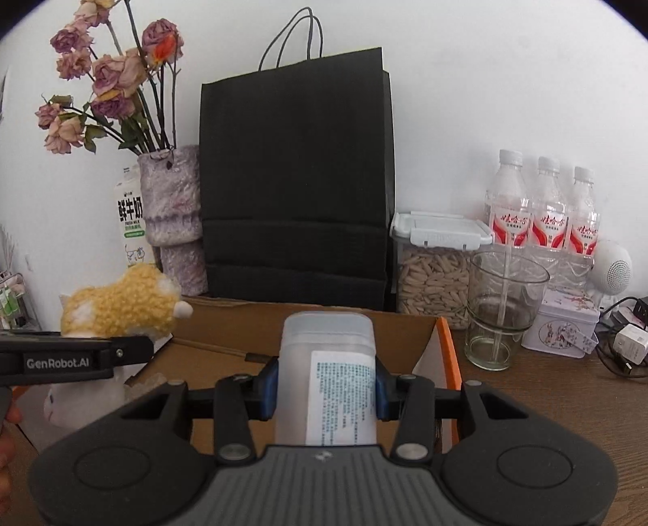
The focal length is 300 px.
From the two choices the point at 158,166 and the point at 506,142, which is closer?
the point at 506,142

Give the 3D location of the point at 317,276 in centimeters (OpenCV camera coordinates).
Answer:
(-0.9, -1.9, 36.7)

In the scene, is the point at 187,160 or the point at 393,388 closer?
the point at 393,388

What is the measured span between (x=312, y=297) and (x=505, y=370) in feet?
0.810

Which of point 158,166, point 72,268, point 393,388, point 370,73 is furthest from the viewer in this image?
point 72,268

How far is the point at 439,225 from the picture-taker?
1.066 ft

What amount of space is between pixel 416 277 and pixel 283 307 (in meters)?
0.157

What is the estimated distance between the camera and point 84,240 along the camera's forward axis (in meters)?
0.678

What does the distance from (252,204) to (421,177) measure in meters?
0.234

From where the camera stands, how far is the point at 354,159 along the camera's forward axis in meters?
0.294

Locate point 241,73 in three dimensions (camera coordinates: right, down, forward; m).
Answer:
(-0.137, -0.358, 0.381)

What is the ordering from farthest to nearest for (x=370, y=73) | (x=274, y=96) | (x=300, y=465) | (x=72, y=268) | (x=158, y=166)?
(x=72, y=268) → (x=158, y=166) → (x=274, y=96) → (x=370, y=73) → (x=300, y=465)

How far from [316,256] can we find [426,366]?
18.5 centimetres

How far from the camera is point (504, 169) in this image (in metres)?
0.313

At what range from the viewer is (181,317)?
0.188 m

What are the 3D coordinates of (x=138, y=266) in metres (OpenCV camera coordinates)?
(-0.136, -0.019, 0.189)

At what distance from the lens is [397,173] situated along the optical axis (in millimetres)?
395

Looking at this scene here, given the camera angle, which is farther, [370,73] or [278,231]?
[278,231]

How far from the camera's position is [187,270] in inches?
17.55

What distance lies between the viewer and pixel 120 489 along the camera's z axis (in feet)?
0.120

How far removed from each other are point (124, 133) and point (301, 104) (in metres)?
0.300

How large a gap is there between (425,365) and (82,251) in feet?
3.196

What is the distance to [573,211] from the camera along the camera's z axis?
0.295m
